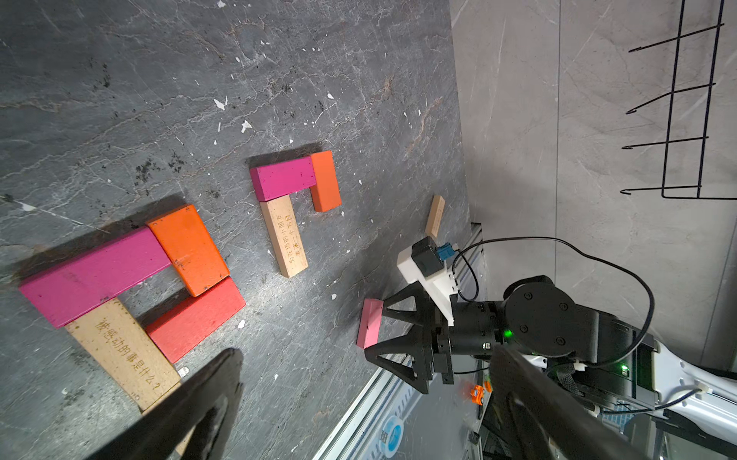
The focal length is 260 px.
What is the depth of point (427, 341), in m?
0.274
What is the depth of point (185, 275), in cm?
18.4
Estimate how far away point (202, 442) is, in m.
0.079
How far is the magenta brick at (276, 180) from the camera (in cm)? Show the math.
Actual span ≈ 6.0 cm
Edges: (253, 186), (313, 171)
Apparent span = √((313 − 253)² + (186 − 171)²) = 62 px
Distance from the camera = focal length × actual span / apparent span = 260 × 6.0 / 62 = 25.2 cm
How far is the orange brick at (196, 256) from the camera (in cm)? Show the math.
Actual span ≈ 5.9 cm
Edges: (169, 212), (214, 285)
Apparent span = √((214 − 169)² + (285 − 212)²) = 86 px
Distance from the camera = focal length × actual span / apparent span = 260 × 5.9 / 86 = 17.8 cm
